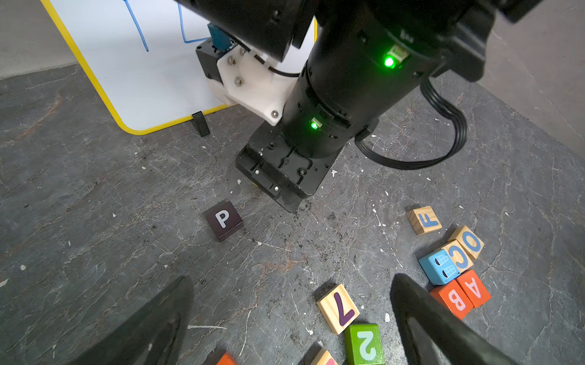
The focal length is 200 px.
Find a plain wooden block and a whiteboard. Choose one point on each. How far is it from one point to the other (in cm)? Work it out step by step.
Plain wooden block: pixel (423, 219), depth ≈ 26.5 cm
Whiteboard: pixel (135, 39), depth ≈ 20.9 cm
Gap in the image plane ≈ 38.0 cm
Depth gap = 26.5 - 20.9 = 5.6 cm
Straight-line distance = √(gap in the image plane² + depth gap²) = √(38.0² + 5.6²) = 38.4 cm
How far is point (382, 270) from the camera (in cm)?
23.8
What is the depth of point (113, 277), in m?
0.19
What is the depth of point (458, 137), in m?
0.12
